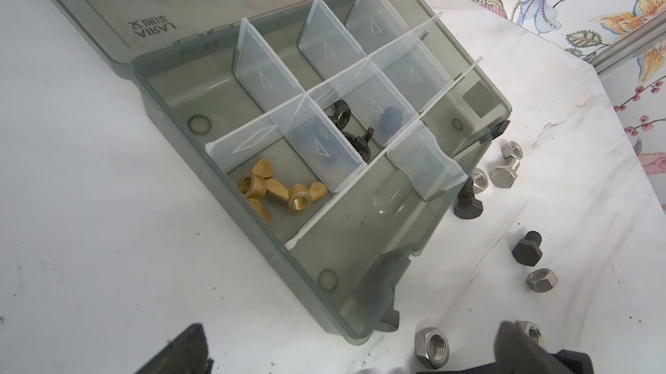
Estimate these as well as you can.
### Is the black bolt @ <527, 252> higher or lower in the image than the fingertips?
higher

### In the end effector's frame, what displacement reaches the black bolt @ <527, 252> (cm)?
right: 18.4 cm, down: 11.8 cm, forward: 17.4 cm

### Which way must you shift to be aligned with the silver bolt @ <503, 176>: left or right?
right

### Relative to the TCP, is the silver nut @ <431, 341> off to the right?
yep

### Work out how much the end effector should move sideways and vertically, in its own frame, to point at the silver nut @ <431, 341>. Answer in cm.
right: 6.3 cm, down: 12.6 cm

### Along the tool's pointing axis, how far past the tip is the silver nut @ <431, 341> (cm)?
~8.9 cm

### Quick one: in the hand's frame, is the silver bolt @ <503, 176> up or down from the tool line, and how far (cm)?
down: 6.6 cm

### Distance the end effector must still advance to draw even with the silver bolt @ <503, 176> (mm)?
~236 mm

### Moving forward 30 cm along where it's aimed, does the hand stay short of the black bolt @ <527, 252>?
nope

